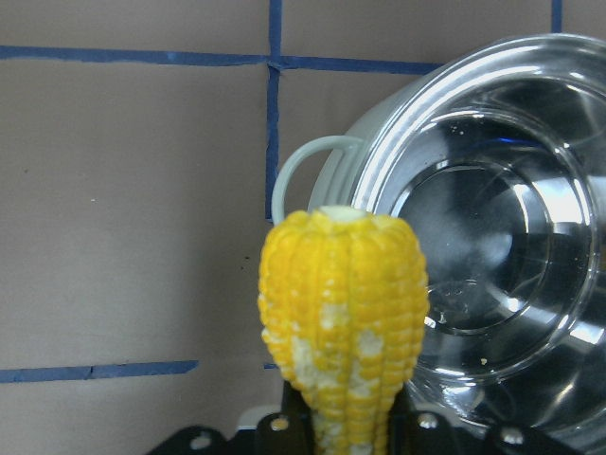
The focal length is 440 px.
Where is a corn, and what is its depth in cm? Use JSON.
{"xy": [345, 313], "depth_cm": 12.1}
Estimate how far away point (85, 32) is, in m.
0.324
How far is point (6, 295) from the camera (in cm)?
32.6
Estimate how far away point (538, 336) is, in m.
0.342
